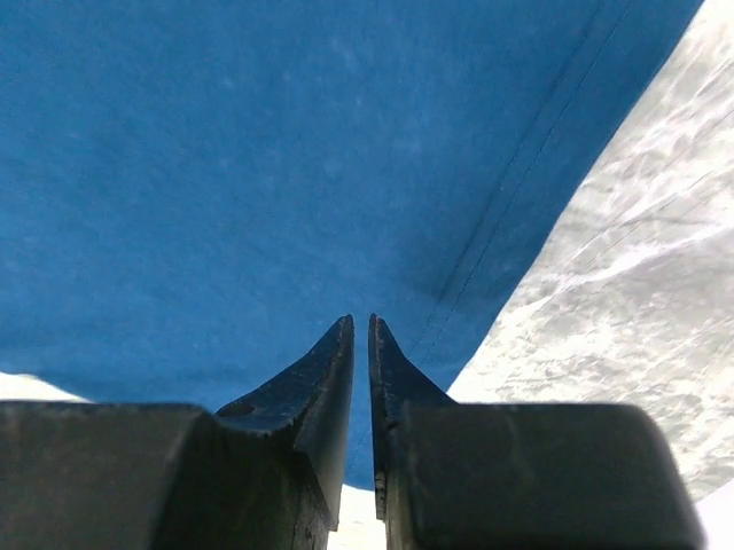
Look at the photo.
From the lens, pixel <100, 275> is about 0.186m away.
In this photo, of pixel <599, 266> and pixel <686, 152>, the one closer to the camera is pixel <686, 152>.
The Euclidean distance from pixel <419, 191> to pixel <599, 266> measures 0.078m.
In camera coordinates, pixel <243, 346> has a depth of 0.206m.
